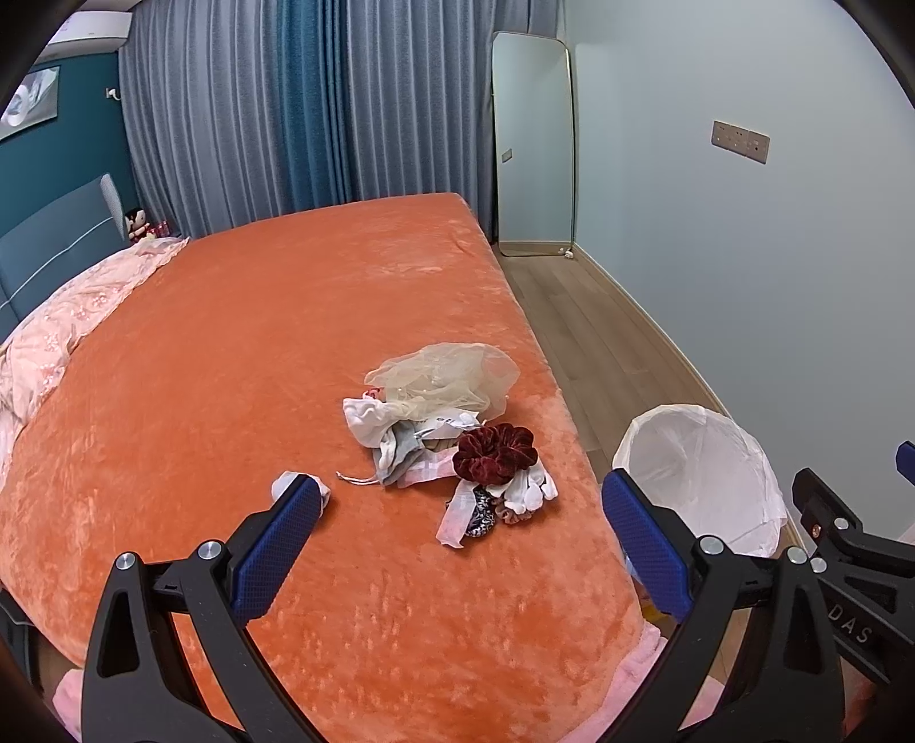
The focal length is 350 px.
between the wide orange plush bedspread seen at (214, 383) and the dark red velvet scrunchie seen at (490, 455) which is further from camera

the wide orange plush bedspread

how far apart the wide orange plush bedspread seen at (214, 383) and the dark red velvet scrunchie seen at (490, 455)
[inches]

about 19.7 inches

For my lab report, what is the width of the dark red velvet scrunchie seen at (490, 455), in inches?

about 3.2 inches

